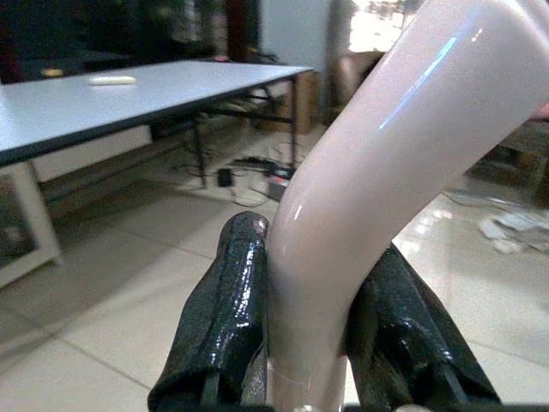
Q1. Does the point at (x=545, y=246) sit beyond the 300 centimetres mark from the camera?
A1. No

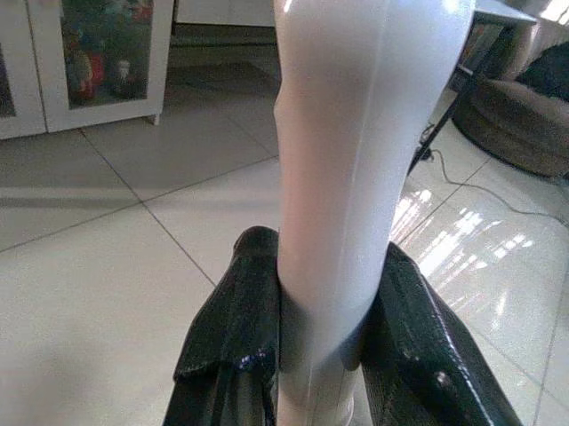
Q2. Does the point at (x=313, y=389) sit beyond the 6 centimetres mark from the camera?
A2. Yes

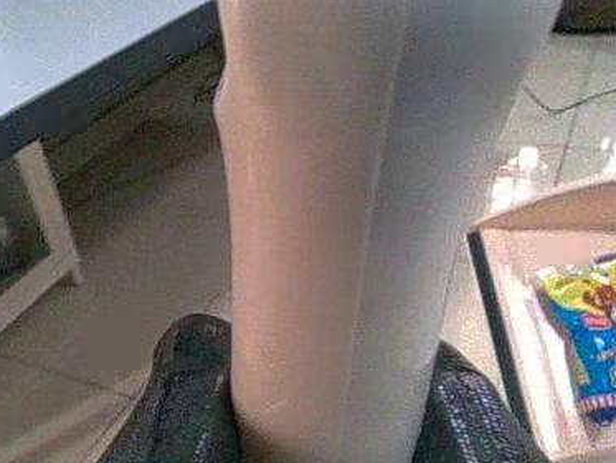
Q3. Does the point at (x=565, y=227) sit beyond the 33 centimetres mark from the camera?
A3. Yes

